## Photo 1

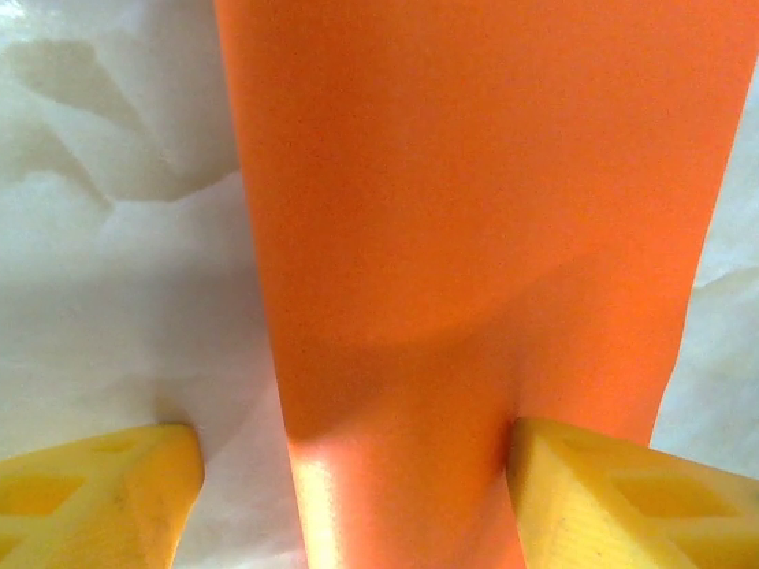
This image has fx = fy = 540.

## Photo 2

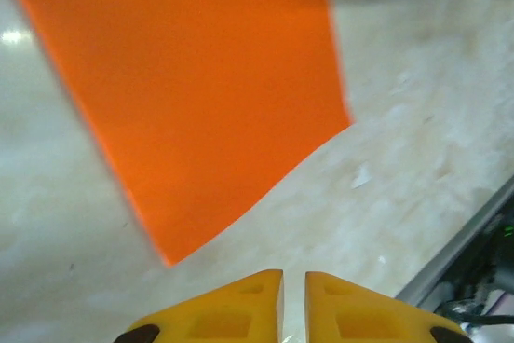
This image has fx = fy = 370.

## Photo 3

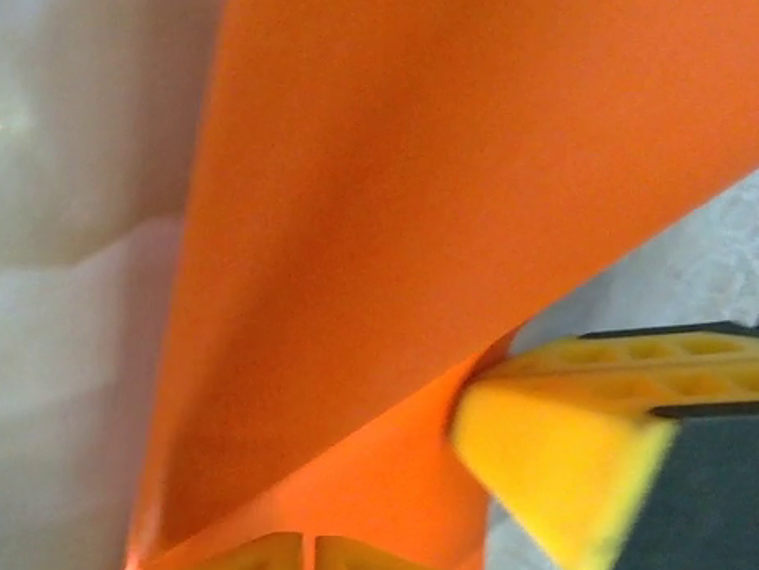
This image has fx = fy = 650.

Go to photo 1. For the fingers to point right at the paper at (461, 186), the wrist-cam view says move up.
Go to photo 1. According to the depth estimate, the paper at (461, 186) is 0.08 m from the camera.
